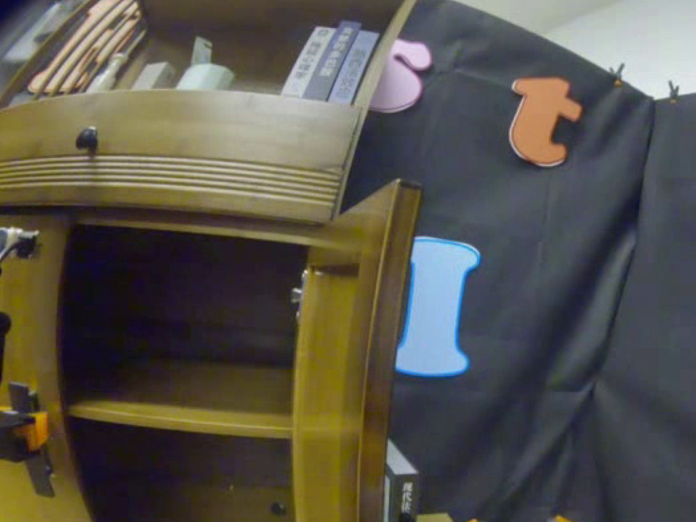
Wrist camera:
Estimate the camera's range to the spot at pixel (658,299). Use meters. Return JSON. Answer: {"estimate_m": 0.696}
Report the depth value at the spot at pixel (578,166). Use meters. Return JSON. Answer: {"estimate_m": 0.849}
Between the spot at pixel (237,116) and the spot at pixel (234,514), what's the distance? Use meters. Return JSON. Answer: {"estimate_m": 0.637}
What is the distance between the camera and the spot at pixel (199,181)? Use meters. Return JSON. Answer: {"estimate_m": 0.379}
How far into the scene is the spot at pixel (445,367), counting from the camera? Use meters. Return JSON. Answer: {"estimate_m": 0.764}
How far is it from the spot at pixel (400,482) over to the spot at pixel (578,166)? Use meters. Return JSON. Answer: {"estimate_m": 0.856}
